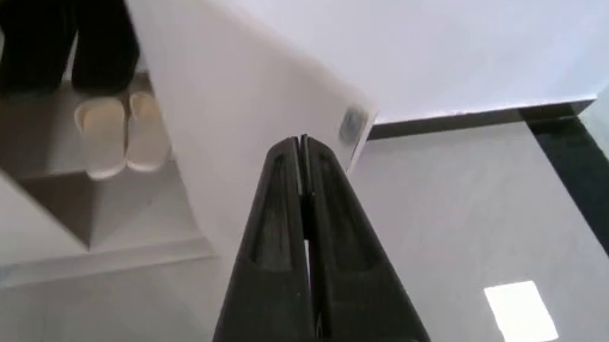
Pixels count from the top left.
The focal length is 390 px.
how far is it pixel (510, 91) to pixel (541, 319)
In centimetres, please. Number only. 67
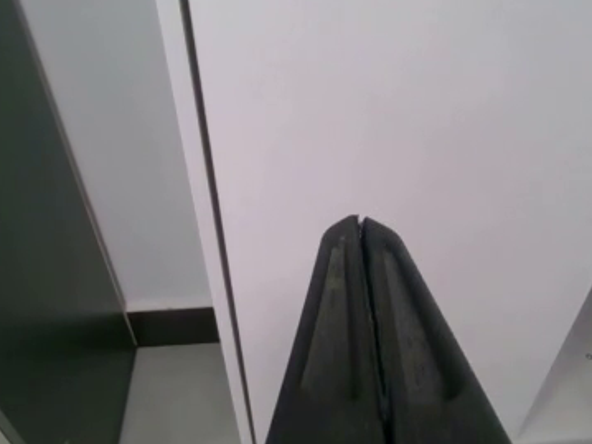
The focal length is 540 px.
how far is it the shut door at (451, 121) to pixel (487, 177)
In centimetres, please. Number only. 5
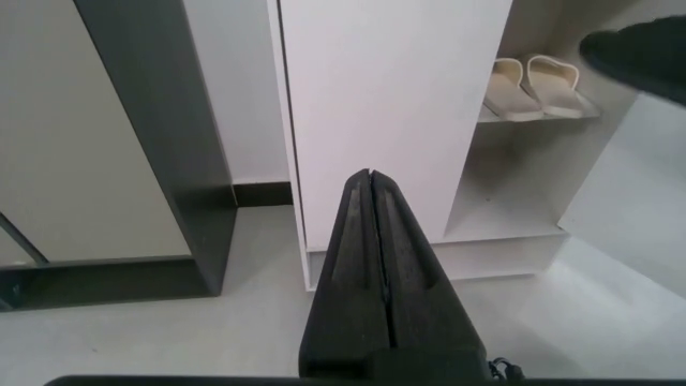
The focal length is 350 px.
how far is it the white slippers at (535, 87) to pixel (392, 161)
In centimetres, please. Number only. 35
